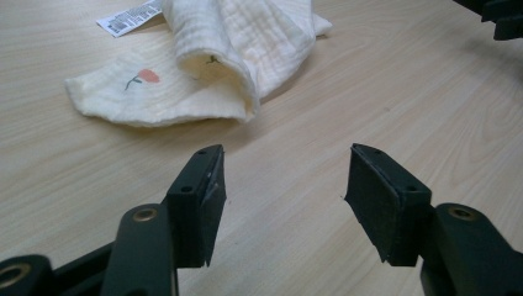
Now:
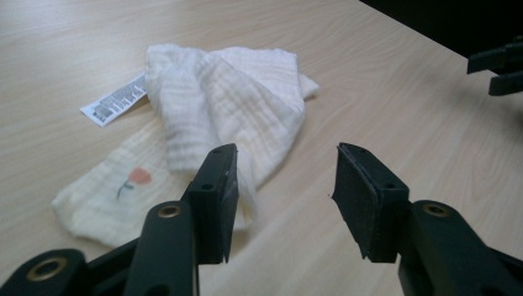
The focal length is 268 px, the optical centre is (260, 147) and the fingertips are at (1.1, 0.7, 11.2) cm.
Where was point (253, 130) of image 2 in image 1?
[262, 48]
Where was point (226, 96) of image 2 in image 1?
[237, 10]
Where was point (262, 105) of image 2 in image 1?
[271, 22]
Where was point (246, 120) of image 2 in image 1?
[255, 37]
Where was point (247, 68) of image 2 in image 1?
out of view
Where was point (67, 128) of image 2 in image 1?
[82, 35]
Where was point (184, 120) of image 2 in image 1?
[193, 10]
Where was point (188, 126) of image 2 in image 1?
[196, 14]
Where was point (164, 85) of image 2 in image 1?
out of view
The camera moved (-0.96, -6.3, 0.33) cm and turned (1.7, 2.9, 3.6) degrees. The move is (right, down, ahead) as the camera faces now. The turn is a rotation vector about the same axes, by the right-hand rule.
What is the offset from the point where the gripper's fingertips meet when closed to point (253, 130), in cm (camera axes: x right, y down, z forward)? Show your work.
Match in image 1: (262, 48)
Lens distortion: small
Corrected for the turn = (262, 48) rotated by (-1.7, -2.9, -3.6) degrees = (243, 57)
Disparity in y = 57 - 130 = -73 px
Pixels from centre = 57 - 147 = -90 px
Depth = (focal length * move down - pixels from centre * move ahead) / disparity = (268 * (-6.3) - (-90) * 0.33) / (-73) = (-1688.4 - (-29.7)) / (-73) = -1658.7 / (-73) = 22.7 cm
Right of the camera = (x - centre x) * depth / focal length = (253 - 260) * 22.7 / 268 = -0.6 cm
Down from the camera = (y - centre y) * depth / focal length = (130 - 147) * 22.7 / 268 = -1.4 cm
Offset = (right, down, depth) - fingertips = (-0.6, -1.4, 22.7) - (1.1, 0.7, 11.2) = (-1.7, -2.1, 11.5) cm
If I closed now, would that point be between the fingertips? no
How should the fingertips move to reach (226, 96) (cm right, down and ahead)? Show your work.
Match in image 1: (237, 10)
Lens distortion: small
Corrected for the turn = (237, 10) rotated by (-1.7, -2.9, -3.6) degrees = (215, 21)
Disparity in y = 21 - 96 = -75 px
Pixels from centre = 21 - 147 = -126 px
Depth = (focal length * move down - pixels from centre * move ahead) / disparity = (268 * (-6.3) - (-126) * 0.33) / (-75) = (-1688.4 - (-41.58)) / (-75) = -1646.82 / (-75) = 22.0 cm
Right of the camera = (x - centre x) * depth / focal length = (226 - 260) * 22.0 / 268 = -2.8 cm
Down from the camera = (y - centre y) * depth / focal length = (96 - 147) * 22.0 / 268 = -4.2 cm
Offset = (right, down, depth) - fingertips = (-2.8, -4.2, 22.0) - (1.1, 0.7, 11.2) = (-3.9, -4.9, 10.8) cm
If I closed now, would that point be between the fingertips? no
